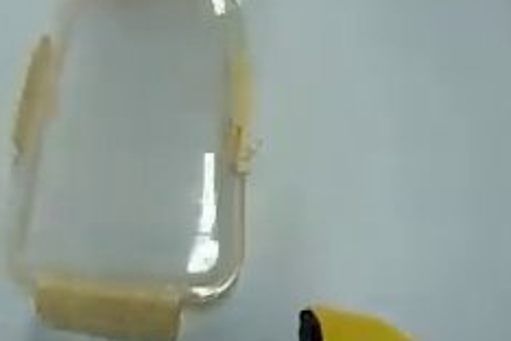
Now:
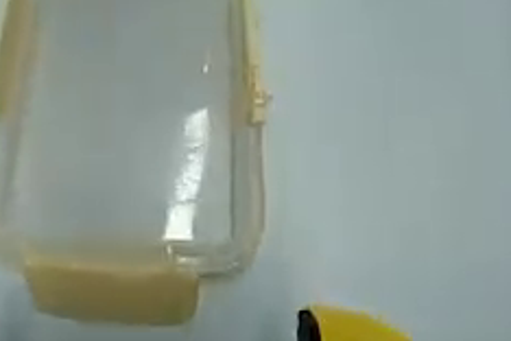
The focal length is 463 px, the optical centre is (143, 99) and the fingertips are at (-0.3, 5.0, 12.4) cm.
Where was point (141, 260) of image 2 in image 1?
[137, 287]
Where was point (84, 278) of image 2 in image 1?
[85, 301]
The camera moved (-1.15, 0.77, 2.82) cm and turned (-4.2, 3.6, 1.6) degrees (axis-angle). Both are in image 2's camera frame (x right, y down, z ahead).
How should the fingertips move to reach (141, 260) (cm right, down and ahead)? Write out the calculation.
Same point in image 1: (137, 287)
Lens distortion: significant, but it mostly cancels in the depth
Corrected for the turn = (137, 287) rotated by (4.2, -3.6, -1.6) degrees = (113, 249)
Shift in x = 113 − 141 = -28 px
Pixels from centre = 113 − 143 = -30 px
Depth = (focal length × move right − pixels from centre × move ahead) ÷ shift = (463 × (-1.15) − (-30) × 2.82) ÷ (-28) = (-532.45 − (-84.6)) ÷ (-28) = -447.85 ÷ (-28) = 16.0 cm
Right of the camera ≈ -0.1 cm
Down from the camera ≈ 5.8 cm
Offset = (right, down, depth) − fingertips = (-0.1, 5.8, 16.0) − (-0.3, 5.0, 12.4) = (0.2, 0.8, 3.6) cm
Is that point where the fingertips would close? no
